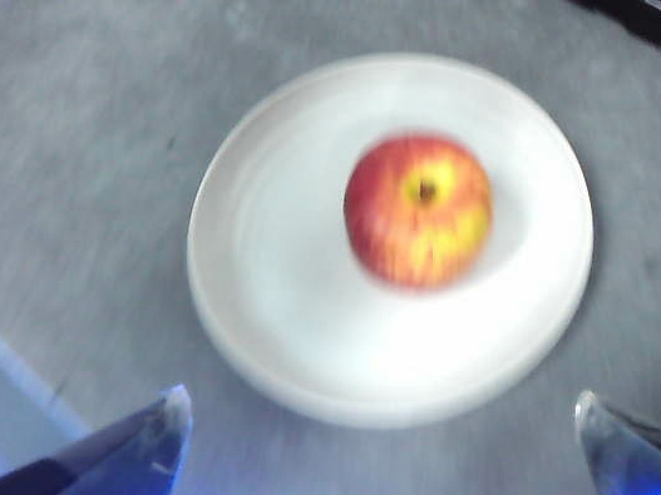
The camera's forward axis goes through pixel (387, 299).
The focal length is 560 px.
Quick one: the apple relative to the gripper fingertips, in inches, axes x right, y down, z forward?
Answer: (0.5, -2.7, 4.1)
